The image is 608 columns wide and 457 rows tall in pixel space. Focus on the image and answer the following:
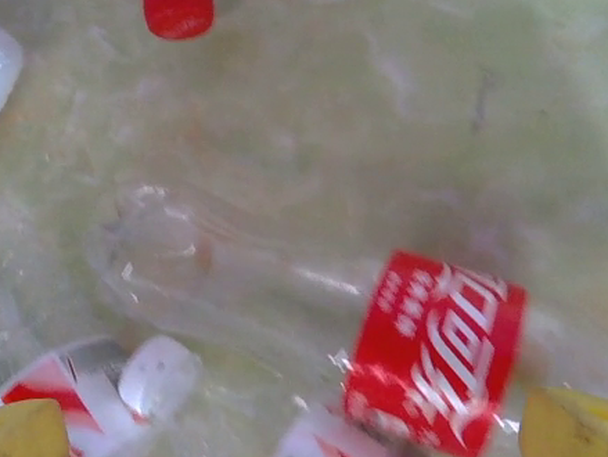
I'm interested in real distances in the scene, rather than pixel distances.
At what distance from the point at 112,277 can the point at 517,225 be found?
192 millimetres

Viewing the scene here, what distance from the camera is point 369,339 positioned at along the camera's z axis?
0.171 meters

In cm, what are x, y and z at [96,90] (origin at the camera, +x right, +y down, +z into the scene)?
(-11.0, -7.3, 27.8)

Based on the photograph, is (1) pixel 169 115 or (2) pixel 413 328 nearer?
(2) pixel 413 328

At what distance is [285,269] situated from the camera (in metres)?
0.245

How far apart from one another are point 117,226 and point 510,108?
0.192 meters

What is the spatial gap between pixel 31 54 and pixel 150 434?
0.702ft

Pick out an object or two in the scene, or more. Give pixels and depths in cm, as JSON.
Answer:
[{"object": "red-labelled bottle", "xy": [436, 346], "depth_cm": 16.5}]

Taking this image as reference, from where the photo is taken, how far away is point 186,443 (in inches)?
10.13

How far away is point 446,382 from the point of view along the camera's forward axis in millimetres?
164

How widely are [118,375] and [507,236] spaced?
0.573 feet

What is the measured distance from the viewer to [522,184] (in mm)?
216

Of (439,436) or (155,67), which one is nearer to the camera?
(439,436)

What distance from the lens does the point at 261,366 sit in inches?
9.73

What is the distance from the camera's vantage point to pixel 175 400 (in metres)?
0.223

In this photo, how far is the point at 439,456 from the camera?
223 millimetres

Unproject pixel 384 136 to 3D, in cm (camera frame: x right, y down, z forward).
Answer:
(3.4, -4.0, 23.3)

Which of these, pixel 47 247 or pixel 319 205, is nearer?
pixel 319 205
